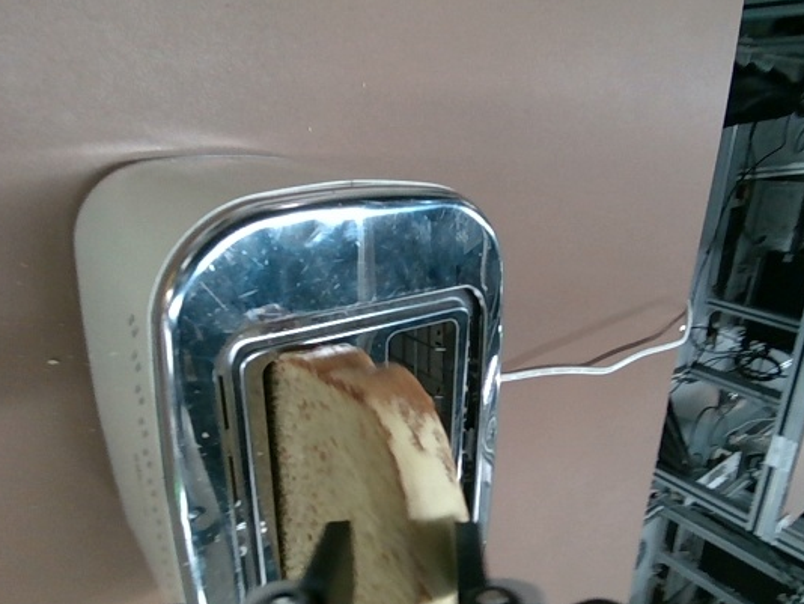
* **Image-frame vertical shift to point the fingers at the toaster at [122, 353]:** Up
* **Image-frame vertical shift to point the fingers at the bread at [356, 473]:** Up
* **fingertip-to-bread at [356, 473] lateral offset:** Left by 0.015 m
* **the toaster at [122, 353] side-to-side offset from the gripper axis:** Left by 0.103 m
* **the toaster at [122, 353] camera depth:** 0.207 m
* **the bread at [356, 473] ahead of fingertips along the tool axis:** 0.017 m
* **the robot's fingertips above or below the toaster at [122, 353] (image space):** Below
